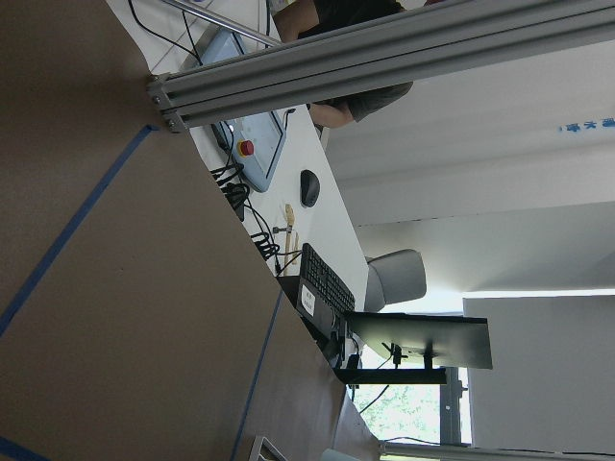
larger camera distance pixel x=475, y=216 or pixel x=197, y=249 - Pixel x=475, y=216
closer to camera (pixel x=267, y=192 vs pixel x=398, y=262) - Pixel x=267, y=192
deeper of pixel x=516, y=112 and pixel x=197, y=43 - Pixel x=516, y=112
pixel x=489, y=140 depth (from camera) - 2.35 metres
